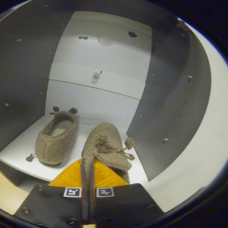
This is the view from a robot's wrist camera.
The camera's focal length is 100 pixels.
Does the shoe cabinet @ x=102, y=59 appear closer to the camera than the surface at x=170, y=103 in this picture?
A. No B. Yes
A
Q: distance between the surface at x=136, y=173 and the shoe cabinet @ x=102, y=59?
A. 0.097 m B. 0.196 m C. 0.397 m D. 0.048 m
C
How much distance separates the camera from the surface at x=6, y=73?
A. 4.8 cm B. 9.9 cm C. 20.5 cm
B
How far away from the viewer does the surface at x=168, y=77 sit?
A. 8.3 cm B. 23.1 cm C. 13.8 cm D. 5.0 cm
B
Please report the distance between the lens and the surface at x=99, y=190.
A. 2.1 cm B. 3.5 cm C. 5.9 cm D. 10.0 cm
C
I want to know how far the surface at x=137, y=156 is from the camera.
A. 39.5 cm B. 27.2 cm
B
